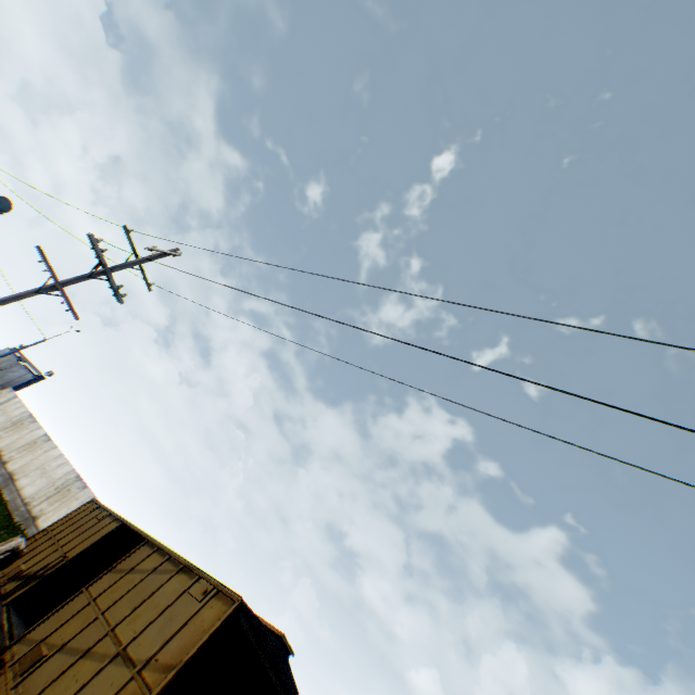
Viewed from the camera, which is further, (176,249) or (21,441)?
(21,441)

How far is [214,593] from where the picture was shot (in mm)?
6750

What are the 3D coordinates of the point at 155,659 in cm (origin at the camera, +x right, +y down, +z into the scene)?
(-322, 524, 584)

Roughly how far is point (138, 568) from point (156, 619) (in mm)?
2472

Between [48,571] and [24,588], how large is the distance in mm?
566

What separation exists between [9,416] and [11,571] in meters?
25.5

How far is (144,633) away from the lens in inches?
256

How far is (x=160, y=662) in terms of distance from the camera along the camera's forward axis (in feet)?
18.8

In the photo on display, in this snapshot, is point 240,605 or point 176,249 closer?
point 240,605

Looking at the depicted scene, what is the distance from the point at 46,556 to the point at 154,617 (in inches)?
307

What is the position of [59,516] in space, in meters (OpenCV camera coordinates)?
(-17.23, 10.09, 20.77)

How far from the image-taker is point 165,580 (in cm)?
770

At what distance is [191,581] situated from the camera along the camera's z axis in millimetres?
7320

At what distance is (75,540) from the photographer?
1178 centimetres

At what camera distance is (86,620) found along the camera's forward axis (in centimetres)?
751

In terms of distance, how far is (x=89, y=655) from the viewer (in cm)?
651

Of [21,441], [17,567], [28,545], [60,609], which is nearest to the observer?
[60,609]

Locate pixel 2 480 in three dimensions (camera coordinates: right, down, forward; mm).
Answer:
(-23239, 8966, 23422)

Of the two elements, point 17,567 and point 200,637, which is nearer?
point 200,637

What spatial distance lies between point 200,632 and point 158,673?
72 cm

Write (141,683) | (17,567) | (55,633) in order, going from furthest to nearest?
(17,567), (55,633), (141,683)

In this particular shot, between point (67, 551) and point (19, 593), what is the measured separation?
140 centimetres

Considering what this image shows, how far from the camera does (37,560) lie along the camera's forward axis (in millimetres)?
11383
